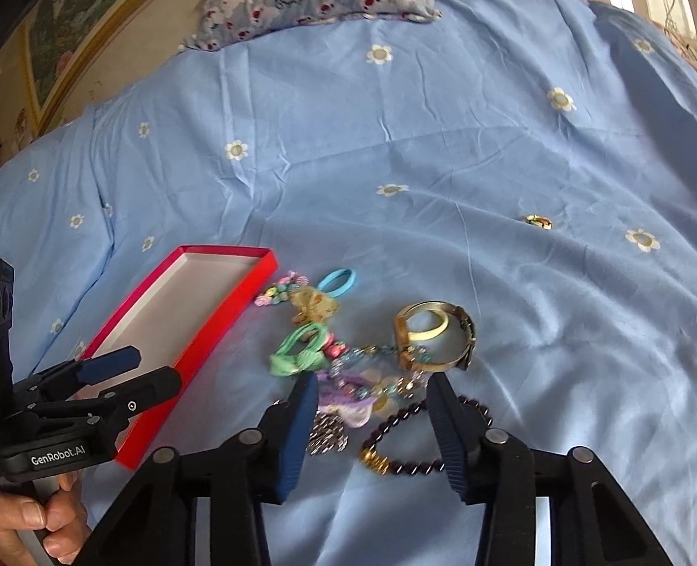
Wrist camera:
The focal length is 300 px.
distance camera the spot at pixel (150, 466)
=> About 5.8 cm.
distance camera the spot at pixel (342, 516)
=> About 12.4 cm.
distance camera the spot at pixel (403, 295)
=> About 25.7 cm.
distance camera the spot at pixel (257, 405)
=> About 21.0 cm.
